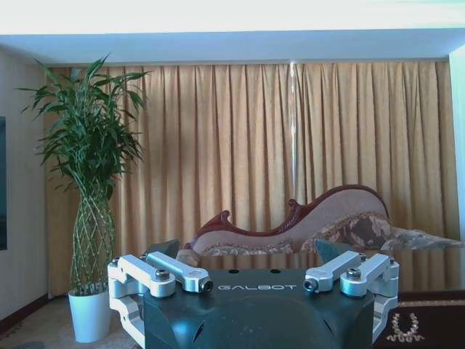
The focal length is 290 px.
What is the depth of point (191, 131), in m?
2.902
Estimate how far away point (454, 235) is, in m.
2.879
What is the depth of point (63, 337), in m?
2.130
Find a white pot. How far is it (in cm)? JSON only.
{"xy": [91, 313], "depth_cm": 205.5}
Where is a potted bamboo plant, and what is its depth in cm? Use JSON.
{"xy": [91, 145], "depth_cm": 208.9}
